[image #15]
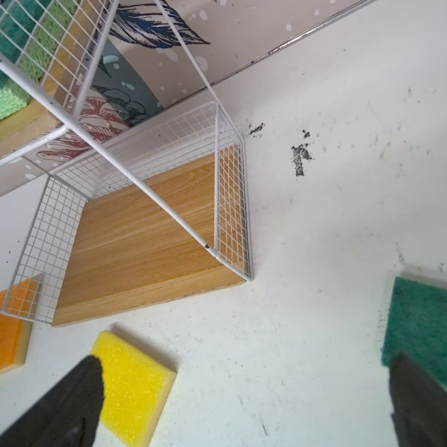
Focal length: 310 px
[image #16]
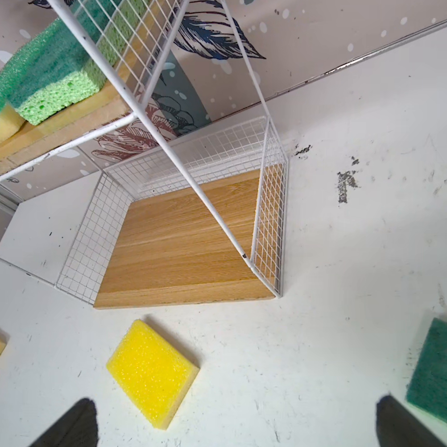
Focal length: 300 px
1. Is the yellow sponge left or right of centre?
left
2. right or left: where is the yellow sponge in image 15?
left
